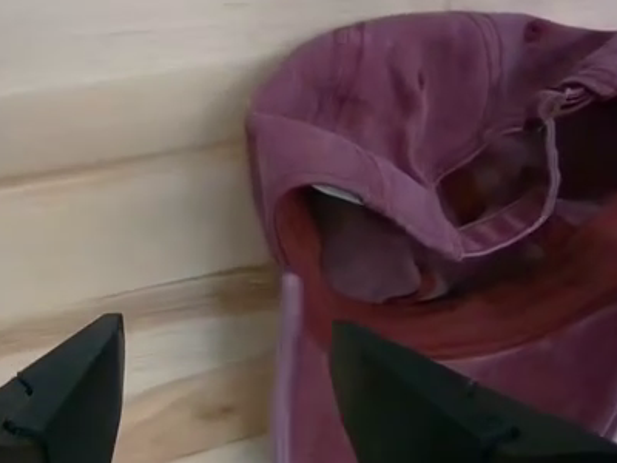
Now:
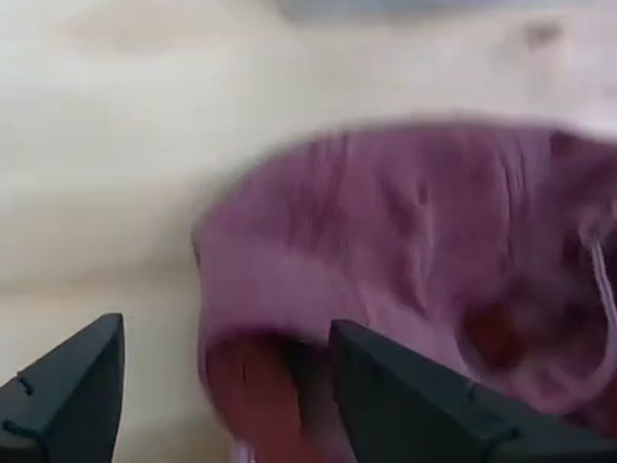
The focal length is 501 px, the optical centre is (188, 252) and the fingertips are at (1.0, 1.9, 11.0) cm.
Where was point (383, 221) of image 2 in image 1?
[390, 103]
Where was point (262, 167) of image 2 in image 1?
[296, 57]
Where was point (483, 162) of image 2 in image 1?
[470, 49]
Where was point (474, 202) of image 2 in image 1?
[460, 85]
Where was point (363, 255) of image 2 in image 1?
[371, 132]
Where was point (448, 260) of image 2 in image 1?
[435, 134]
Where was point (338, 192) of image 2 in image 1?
[356, 78]
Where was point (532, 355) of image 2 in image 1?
[492, 209]
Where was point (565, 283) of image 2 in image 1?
[523, 150]
